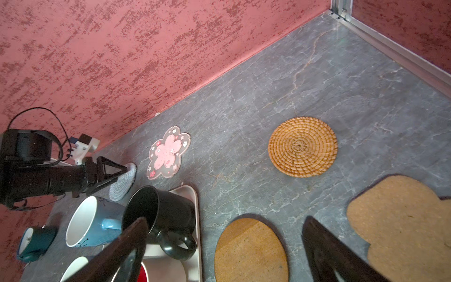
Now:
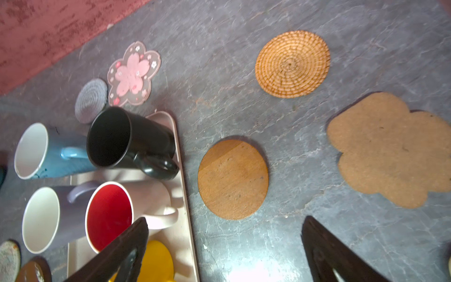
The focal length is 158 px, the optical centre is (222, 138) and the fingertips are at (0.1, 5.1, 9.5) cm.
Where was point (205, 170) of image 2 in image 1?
[222, 251]
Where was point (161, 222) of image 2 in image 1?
out of view
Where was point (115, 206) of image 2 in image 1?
out of view
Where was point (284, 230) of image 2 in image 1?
out of view
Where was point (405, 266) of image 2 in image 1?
out of view
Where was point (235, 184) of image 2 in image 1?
[252, 272]
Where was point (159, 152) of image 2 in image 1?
[180, 227]
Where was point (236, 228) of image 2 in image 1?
out of view
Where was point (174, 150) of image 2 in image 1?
[194, 225]
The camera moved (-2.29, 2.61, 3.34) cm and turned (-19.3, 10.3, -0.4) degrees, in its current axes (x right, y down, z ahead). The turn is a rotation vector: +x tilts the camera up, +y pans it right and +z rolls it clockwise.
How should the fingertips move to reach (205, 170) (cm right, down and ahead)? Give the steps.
In image 1: (222, 251)
Lens distortion: small, but non-square pixels can throw off triangulation
Estimated depth ≈ 25.2 cm
Right of the camera ≈ -2.8 cm
Down from the camera ≈ 4.9 cm
From the fingertips = (right, down, depth) - fingertips = (-2.8, 4.9, 25.2) - (0.1, 5.1, 9.5) = (-2.9, -0.2, 15.7) cm
Would closing now pinch that exact spot? no
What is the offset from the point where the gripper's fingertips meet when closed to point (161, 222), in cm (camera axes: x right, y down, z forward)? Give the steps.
In image 1: out of view, so can't triangulate
Estimated depth ≈ 19.7 cm
Right of the camera ≈ -7.7 cm
Down from the camera ≈ 9.8 cm
From the fingertips = (right, down, depth) - fingertips = (-7.7, 9.8, 19.7) - (0.1, 5.1, 9.5) = (-7.8, 4.7, 10.2) cm
Would closing now pinch that exact spot? no
